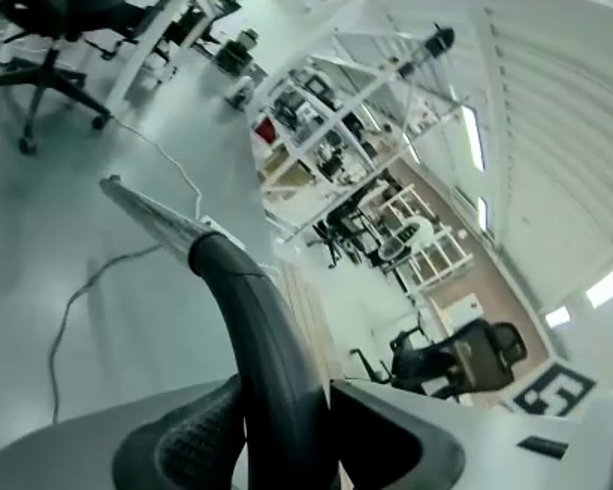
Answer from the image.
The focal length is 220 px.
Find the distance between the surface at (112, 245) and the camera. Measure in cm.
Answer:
Maybe 55.4 cm.
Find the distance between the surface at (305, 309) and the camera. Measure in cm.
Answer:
Maybe 139.4 cm.
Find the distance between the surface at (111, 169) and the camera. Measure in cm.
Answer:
Maybe 69.8 cm.
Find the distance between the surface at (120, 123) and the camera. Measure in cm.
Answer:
Maybe 88.4 cm.
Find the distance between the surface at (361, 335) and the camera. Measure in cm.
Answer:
Maybe 215.3 cm.
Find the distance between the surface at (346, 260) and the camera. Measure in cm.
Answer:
Maybe 323.8 cm.
